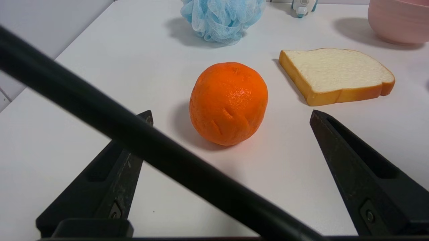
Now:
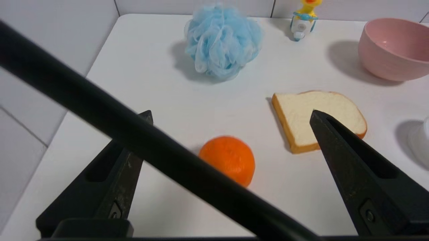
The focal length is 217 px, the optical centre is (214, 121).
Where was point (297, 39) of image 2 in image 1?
[300, 16]
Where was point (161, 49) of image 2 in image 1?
[156, 24]
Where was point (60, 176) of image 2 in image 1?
[22, 129]
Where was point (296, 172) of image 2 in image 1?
hidden
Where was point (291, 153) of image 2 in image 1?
[307, 105]
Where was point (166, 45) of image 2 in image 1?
[162, 21]
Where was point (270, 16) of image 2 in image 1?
[269, 1]
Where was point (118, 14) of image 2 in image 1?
[114, 0]
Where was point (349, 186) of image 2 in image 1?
on the gripper
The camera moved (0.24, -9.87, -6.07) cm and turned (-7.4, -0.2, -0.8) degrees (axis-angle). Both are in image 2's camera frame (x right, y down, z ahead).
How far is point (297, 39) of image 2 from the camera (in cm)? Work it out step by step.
Same point in image 1: (300, 16)
Lens distortion: small
With the camera's turn undone = (300, 16) rotated by (7.4, 0.2, 0.8) degrees = (309, -20)
Parallax in y = -20 − 39 = -59 px
Pixels from centre = -20 − 121 = -141 px
Depth = (focal length × move down − pixels from centre × move ahead) / parallax = (217 × (-9.87) − (-141) × (-6.07)) / (-59) = (-2141.79 − 855.87) / (-59) = -2997.66 / (-59) = 50.8 cm
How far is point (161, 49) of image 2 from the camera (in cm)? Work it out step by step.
Same point in image 1: (156, 24)
Lens distortion: small
With the camera's turn undone = (156, 24) rotated by (7.4, 0.2, 0.8) degrees = (154, -13)
Parallax in y = -13 − 49 = -62 px
Pixels from centre = -13 − 121 = -134 px
Depth = (focal length × move down − pixels from centre × move ahead) / parallax = (217 × (-9.87) − (-134) × (-6.07)) / (-62) = (-2141.79 − 813.38) / (-62) = -2955.17 / (-62) = 47.7 cm
